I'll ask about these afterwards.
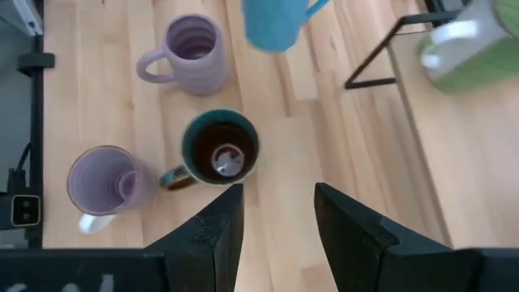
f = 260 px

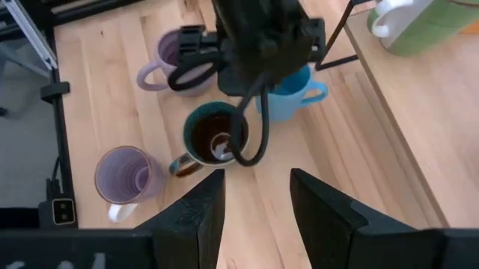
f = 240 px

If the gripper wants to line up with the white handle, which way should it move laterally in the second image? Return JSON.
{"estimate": "left"}
